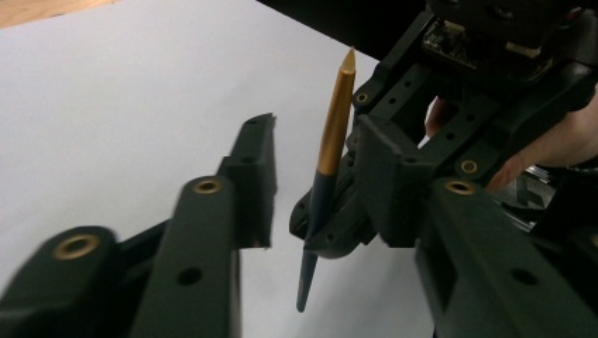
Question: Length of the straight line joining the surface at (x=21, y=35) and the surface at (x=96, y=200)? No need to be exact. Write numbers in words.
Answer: twenty-four centimetres

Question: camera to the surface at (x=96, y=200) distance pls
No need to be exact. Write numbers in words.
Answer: twenty-three centimetres

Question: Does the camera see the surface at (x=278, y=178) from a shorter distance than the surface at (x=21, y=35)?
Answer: yes

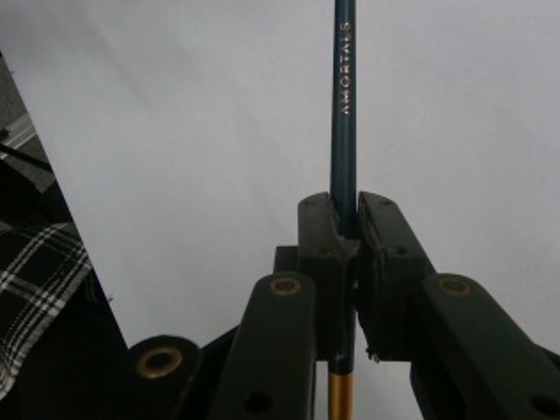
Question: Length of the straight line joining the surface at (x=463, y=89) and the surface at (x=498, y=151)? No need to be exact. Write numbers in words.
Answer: four centimetres

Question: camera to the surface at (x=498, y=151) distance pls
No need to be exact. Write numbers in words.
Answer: eighteen centimetres

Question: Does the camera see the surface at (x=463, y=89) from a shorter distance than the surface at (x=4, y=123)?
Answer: yes

